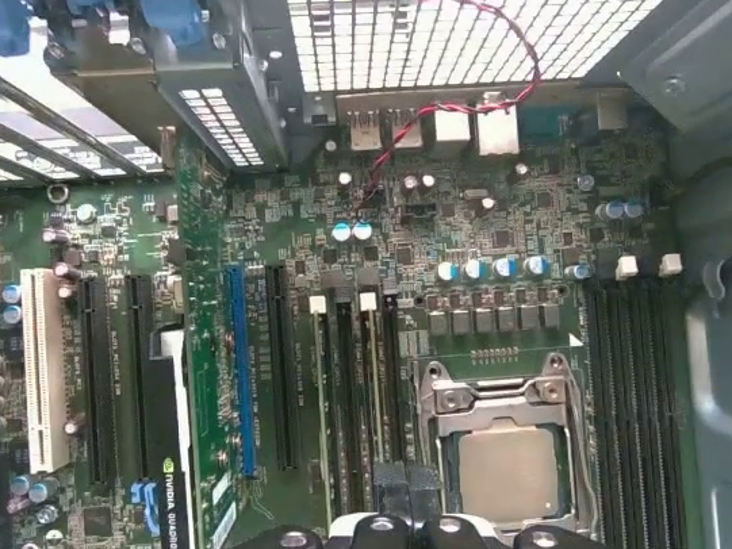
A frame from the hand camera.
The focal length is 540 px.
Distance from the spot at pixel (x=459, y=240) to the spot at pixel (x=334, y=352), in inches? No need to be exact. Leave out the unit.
3
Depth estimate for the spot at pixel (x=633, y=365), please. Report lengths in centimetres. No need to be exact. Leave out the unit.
25
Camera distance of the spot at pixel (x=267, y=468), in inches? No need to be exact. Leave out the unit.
9
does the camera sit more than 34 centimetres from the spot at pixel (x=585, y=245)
no
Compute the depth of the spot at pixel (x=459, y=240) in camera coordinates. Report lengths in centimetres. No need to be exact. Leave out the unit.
25
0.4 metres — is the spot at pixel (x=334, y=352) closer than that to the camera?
yes
